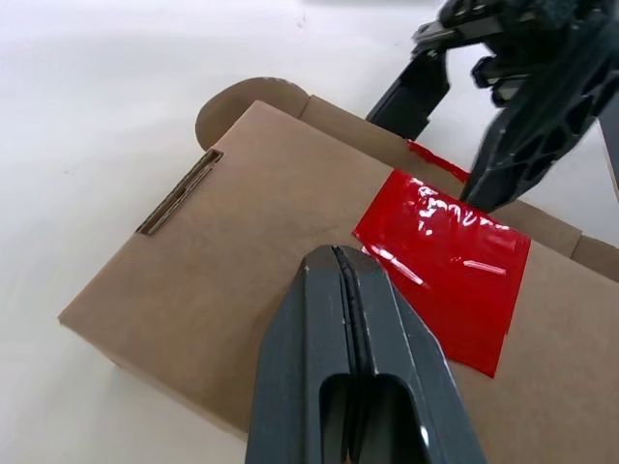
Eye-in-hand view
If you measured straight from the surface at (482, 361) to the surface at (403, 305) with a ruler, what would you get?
3.8 centimeters

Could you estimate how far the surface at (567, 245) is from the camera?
15.8 centimeters

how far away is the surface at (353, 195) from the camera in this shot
11.5 centimeters

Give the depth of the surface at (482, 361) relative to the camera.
9.2 centimeters

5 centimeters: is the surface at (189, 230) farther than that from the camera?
yes

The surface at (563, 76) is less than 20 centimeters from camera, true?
yes

